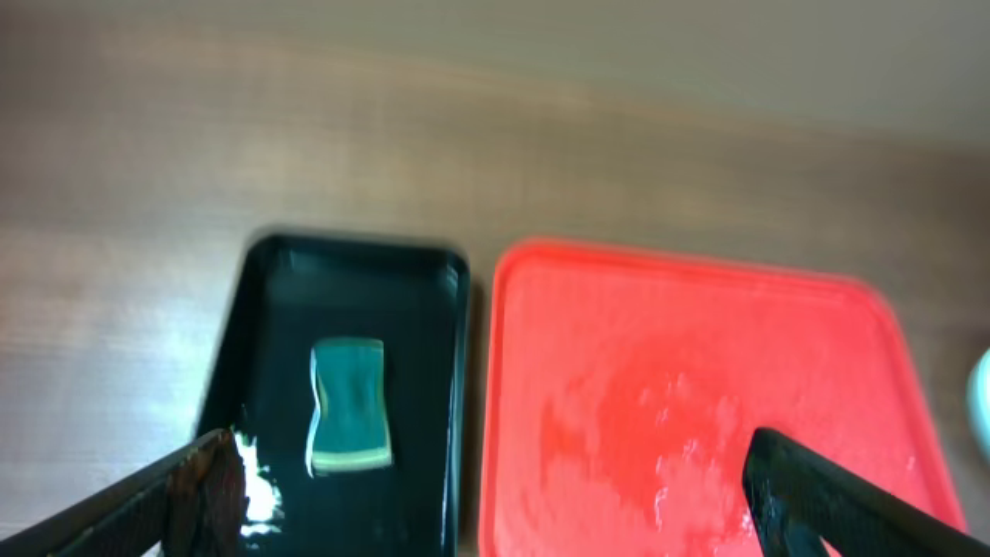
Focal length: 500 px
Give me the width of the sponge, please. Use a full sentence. The sponge measures 2.0in across.
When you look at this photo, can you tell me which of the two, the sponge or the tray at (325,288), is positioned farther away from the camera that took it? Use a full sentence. Out of the sponge and the tray at (325,288), the one further from the camera is the tray.
